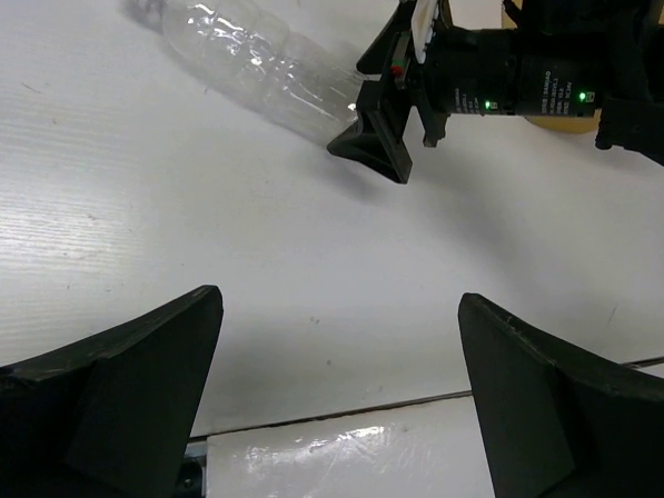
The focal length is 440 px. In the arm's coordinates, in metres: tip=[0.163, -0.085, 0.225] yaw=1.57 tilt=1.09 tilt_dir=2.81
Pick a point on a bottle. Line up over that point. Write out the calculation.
Bottle: at (239, 55)
Where the gripper would land: (196, 298)
Error right in the image: about 0.021 m
Error up in the image: about 0.201 m
Image right, in the arm's axes = (cos(yaw), sin(yaw)) = (cos(1.57), sin(1.57)) = (0.001, 1.000)
Image up, in the arm's axes = (-sin(yaw), cos(yaw)) = (-1.000, 0.001)
Move = error right * image right + error up * image up = 0.021 * (0.001, 1.000) + 0.201 * (-1.000, 0.001) = (-0.201, 0.021) m
Target = tip + move = (0.163, -0.085) + (-0.201, 0.021) = (-0.038, -0.064) m
Distance to move = sqrt((-0.201)^2 + 0.021^2) = 0.202 m
Lined up before the move (within 0.02 m)? 0.202 >= 0.02, so no
